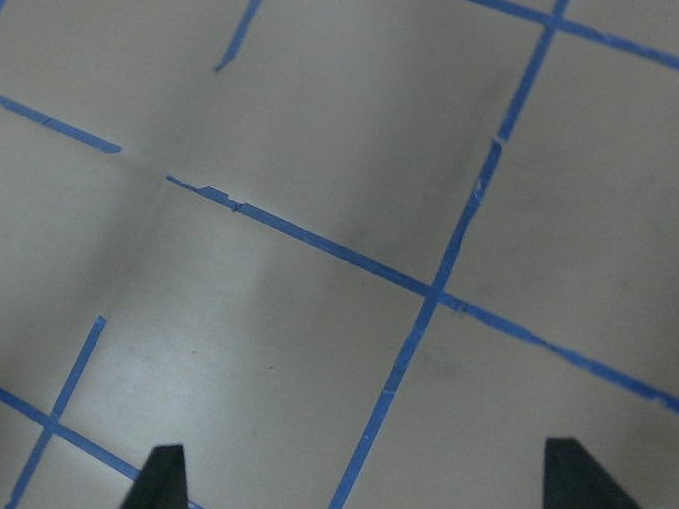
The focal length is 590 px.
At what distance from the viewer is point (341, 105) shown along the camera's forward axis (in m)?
0.496

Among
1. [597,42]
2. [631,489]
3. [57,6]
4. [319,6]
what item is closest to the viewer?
[631,489]

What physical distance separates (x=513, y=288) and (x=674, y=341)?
119 mm

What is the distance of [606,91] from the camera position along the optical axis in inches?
18.37

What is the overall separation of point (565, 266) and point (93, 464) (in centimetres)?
41.8

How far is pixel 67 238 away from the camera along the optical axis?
519 mm

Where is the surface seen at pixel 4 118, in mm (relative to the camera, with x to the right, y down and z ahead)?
(-315, -128, 541)

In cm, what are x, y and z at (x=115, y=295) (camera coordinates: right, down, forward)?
(-19.4, 3.6, 50.6)

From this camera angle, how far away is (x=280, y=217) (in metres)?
0.493

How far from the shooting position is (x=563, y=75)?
1.550 ft

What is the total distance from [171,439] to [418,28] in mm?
400

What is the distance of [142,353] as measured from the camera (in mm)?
497

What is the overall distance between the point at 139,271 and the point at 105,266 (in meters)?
0.033

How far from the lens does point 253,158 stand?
501 mm

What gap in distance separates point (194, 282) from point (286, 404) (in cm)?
12.8

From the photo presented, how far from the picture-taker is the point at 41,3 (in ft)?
1.798

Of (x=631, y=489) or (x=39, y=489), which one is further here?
(x=39, y=489)

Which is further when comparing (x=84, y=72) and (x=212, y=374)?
(x=84, y=72)

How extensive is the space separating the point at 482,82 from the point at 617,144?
0.377ft

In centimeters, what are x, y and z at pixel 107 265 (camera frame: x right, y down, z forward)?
(-20.4, 0.9, 51.0)

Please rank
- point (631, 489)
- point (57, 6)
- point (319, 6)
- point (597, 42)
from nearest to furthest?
point (631, 489)
point (597, 42)
point (319, 6)
point (57, 6)

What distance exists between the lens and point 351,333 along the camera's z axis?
47.5 cm

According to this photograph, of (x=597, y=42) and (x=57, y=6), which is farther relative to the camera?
(x=57, y=6)
